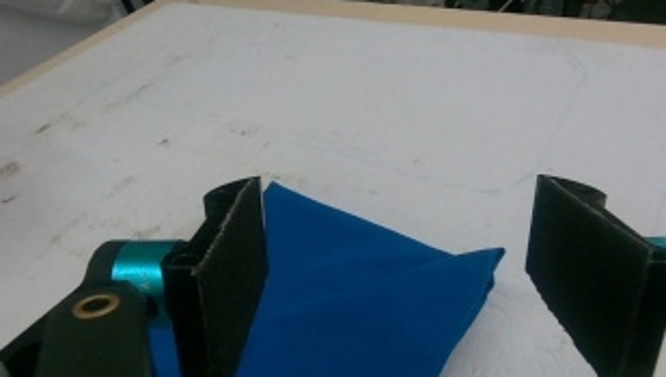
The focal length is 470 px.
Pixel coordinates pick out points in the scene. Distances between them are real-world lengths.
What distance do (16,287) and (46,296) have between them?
0.031 m

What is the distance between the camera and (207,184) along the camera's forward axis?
1.172ft

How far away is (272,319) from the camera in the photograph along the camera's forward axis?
0.249 metres

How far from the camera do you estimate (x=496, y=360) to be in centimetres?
20.8

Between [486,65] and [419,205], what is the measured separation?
169 mm

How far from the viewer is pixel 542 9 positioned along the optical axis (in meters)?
1.591

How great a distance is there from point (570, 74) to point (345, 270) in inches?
9.47

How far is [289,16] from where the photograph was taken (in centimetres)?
57.3

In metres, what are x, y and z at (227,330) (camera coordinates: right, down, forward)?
(-0.018, 0.025, 0.080)

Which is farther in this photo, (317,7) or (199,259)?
(317,7)

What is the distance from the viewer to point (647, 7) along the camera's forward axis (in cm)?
86.0

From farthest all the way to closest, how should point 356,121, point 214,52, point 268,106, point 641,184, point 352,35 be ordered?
point 214,52 > point 352,35 > point 268,106 > point 356,121 > point 641,184

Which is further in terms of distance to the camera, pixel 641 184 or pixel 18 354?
pixel 641 184

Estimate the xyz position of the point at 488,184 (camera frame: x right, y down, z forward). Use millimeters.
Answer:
(97, -3, 291)

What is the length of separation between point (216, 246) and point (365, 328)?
0.166 m

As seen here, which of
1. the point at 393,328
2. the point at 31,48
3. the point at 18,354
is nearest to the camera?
the point at 18,354

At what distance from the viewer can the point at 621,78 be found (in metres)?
0.339

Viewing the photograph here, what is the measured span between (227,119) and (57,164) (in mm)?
161

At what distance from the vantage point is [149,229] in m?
0.333

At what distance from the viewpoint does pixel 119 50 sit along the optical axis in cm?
61.3

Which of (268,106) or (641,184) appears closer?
(641,184)

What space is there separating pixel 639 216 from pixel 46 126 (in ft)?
1.744

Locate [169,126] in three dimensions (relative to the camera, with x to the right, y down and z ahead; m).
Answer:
(-0.149, -0.057, 0.436)
